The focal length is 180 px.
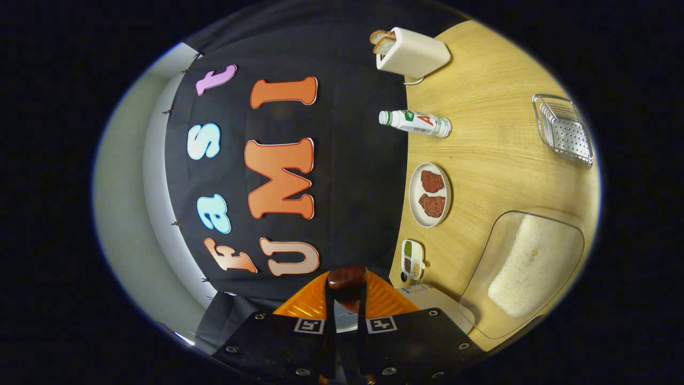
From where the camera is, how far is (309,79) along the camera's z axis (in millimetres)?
551

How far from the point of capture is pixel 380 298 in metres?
0.09

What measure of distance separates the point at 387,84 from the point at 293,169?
0.60 m

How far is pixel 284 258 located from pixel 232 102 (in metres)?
0.92

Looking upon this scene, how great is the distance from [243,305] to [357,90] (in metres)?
1.60

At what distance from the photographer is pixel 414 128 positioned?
351 mm

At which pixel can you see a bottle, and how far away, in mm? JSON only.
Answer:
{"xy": [417, 123], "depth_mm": 341}

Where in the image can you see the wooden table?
(497, 144)

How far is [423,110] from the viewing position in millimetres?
472

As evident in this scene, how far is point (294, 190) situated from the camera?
0.70 metres

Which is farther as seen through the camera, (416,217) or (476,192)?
(416,217)

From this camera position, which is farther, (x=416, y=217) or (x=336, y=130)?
(x=336, y=130)

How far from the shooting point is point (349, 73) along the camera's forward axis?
21.90 inches

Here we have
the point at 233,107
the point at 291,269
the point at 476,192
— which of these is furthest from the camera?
the point at 291,269

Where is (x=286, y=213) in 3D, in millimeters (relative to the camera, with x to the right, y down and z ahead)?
(-264, 89, 732)

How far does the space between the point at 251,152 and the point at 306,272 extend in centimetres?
78.4

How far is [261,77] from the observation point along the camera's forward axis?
1.681ft

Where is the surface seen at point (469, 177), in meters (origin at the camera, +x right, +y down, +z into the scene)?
(0.298, -0.050, 0.328)

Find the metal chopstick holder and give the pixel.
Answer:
(565, 128)

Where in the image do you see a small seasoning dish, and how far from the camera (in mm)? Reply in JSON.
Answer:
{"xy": [412, 259], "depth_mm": 569}

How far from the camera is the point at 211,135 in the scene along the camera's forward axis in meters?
0.57
